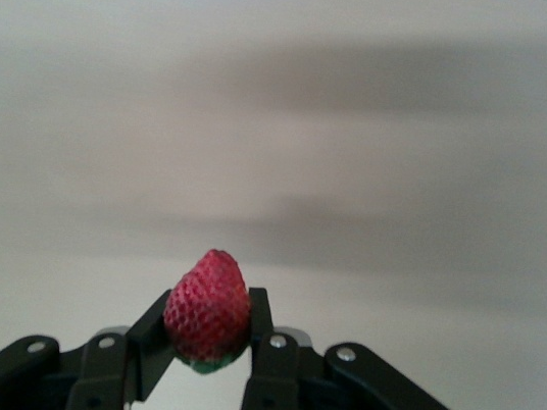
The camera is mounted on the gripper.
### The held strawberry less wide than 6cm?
Yes

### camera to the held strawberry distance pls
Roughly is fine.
I'd estimate 12cm.

